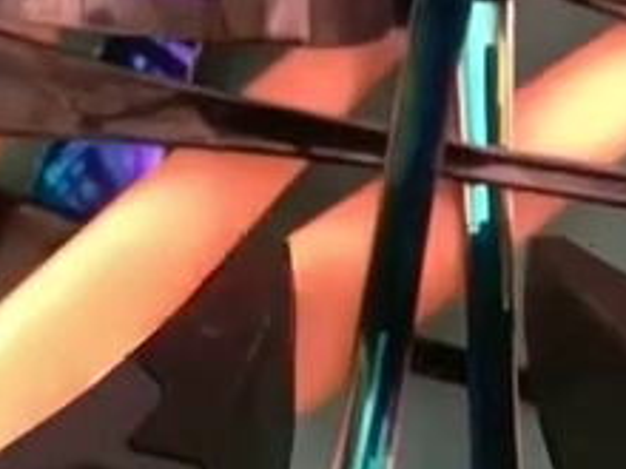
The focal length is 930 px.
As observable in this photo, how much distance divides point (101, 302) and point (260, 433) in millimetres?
35

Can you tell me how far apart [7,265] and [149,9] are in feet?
0.136

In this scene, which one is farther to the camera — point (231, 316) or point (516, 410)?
point (516, 410)

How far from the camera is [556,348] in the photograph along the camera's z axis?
0.310ft

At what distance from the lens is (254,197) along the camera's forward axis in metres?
0.111

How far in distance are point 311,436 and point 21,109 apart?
0.187 ft

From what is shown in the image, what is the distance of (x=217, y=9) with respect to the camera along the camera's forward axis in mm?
100

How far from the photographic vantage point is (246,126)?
105 mm

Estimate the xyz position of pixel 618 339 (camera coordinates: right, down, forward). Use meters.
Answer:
(0.026, 0.009, 0.080)

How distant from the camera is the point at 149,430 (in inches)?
2.59

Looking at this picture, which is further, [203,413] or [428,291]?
[428,291]

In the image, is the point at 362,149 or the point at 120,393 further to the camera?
the point at 362,149

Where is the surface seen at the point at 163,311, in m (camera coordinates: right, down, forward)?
(-0.017, 0.009, 0.110)

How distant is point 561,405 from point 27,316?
6.0cm

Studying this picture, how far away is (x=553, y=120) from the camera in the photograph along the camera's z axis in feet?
0.354

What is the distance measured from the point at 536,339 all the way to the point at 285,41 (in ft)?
0.137

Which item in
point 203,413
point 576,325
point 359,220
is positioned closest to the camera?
point 203,413

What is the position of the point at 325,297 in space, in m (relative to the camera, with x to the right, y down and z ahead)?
(0.001, 0.007, 0.107)

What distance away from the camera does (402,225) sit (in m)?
0.100

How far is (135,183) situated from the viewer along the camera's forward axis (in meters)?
0.112

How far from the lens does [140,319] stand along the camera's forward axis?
0.110 metres

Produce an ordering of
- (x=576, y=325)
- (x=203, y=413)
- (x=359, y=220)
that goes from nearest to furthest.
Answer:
(x=203, y=413)
(x=576, y=325)
(x=359, y=220)

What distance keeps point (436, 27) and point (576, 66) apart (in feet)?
0.077
